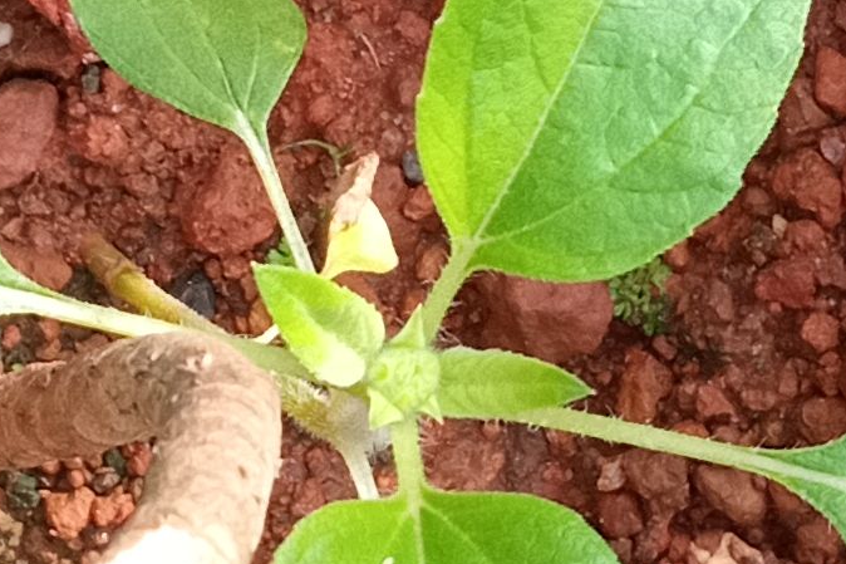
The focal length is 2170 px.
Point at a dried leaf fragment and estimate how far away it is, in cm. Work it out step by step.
Position in the image: (358, 225)
Opposite edges: (358, 158), (358, 270)
Apparent size = 270 - 158 = 112 px
Actual size ≈ 1.3 cm
Depth = focal length × actual size / apparent size = 2170 × 1.3 / 112 = 25.2 cm
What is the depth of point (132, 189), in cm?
28.9
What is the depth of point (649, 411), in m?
0.293
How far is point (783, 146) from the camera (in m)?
0.293
